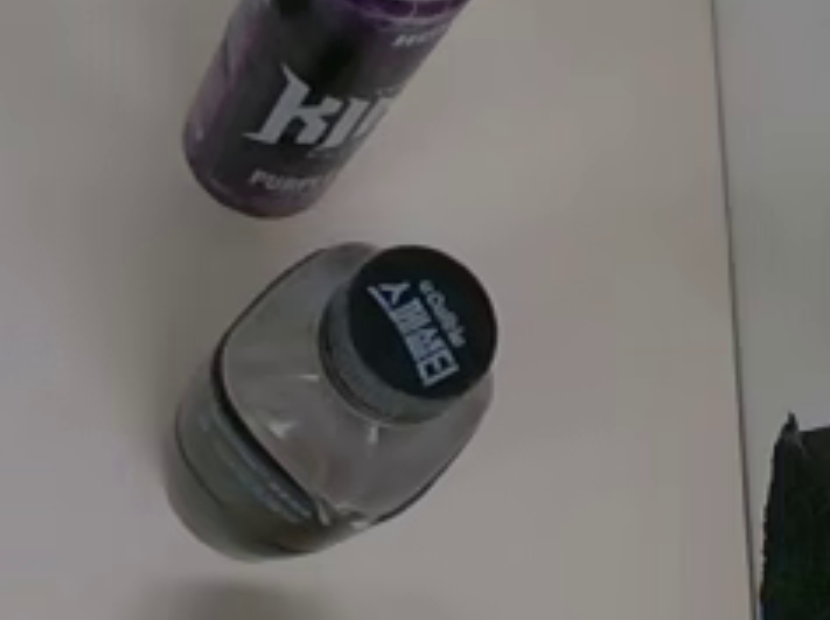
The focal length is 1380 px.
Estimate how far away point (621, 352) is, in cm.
53.1
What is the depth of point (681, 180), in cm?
56.3
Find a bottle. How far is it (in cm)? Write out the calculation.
Location: (341, 394)
Endpoints: (243, 313), (421, 491)
Apparent size = √((421 - 243)² + (491 - 313)²) = 252 px
Real size ≈ 6.4 cm
Distance = focal length · real size / apparent size = 1380 · 6.4 / 252 = 35.0 cm
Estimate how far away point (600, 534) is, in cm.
50.6
